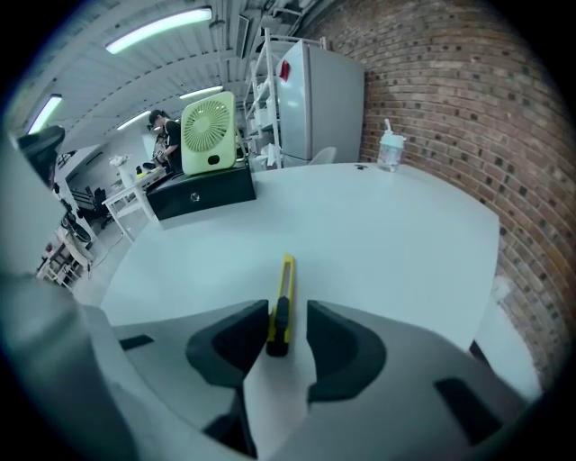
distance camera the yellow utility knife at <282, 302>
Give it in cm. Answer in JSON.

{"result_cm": 11.0}

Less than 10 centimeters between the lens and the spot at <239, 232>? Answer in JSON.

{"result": false}

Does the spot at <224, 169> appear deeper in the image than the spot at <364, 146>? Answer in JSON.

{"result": false}

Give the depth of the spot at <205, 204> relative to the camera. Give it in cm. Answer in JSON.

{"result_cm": 26.4}

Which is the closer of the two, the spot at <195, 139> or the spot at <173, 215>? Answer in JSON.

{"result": "spot at <195, 139>"}

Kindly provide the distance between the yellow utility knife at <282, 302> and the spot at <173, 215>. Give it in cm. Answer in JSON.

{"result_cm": 31.3}

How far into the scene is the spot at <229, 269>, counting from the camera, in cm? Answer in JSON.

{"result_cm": 14.9}

